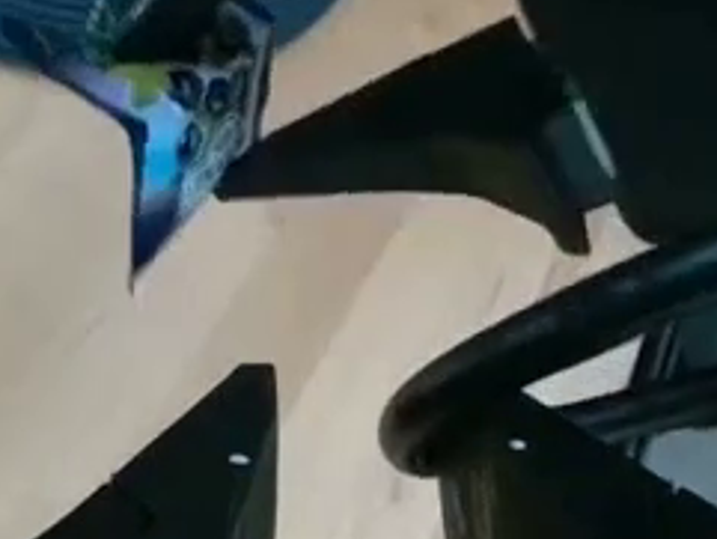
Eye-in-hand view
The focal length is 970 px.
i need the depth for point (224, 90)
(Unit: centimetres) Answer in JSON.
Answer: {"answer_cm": 19.6}
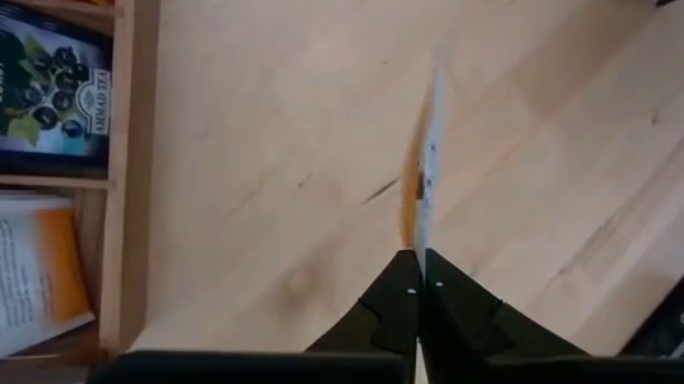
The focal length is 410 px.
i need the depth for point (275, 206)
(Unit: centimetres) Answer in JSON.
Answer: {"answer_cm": 25.2}
